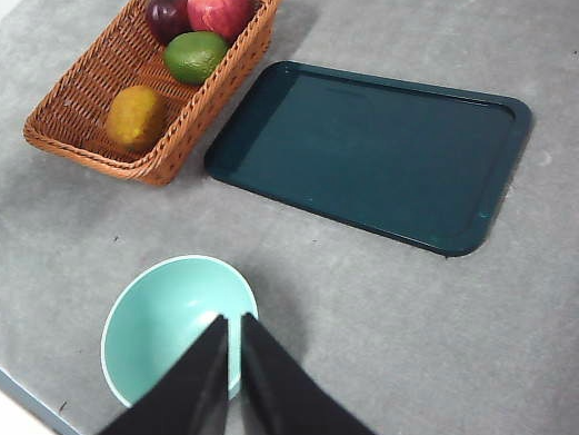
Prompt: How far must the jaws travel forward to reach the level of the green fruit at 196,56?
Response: 17.5 inches.

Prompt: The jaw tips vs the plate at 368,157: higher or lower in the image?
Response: Lower.

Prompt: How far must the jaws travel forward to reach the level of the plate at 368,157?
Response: 13.2 inches.

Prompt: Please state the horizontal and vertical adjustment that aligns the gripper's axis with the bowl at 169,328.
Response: Left: 2.1 inches, then down: 6.6 inches.

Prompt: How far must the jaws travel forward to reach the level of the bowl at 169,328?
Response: 9.6 inches.

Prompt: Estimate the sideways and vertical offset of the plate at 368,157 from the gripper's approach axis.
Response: Right: 4.8 inches, then down: 1.9 inches.

